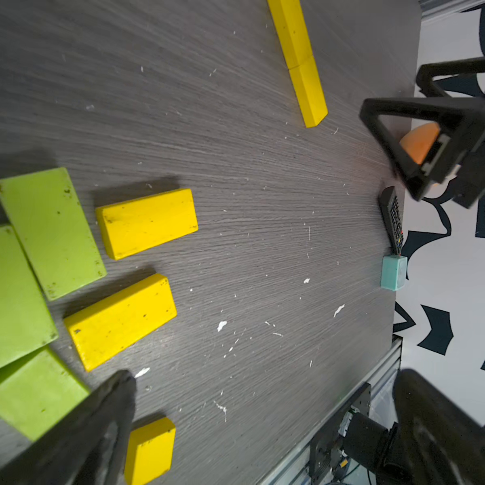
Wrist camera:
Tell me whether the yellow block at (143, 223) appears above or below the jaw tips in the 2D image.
above
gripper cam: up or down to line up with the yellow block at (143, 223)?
up
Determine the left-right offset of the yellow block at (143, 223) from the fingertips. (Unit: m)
0.074 m to the left
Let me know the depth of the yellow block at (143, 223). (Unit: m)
0.172 m
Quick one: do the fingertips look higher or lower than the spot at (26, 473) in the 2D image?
higher
